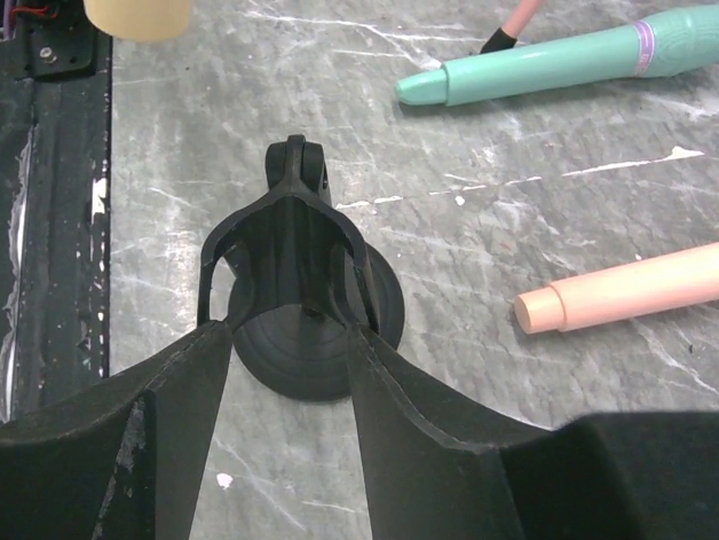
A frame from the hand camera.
- Distance from the jaw tips to the black round-based stand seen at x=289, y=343 along the approach axis?
- 8.7 centimeters
- Lateral shift needed to align the end effector with the teal-green microphone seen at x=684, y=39?
- right: 26.8 centimeters
- How far must you still advance to be level with the teal-green microphone?
- 25.9 centimeters
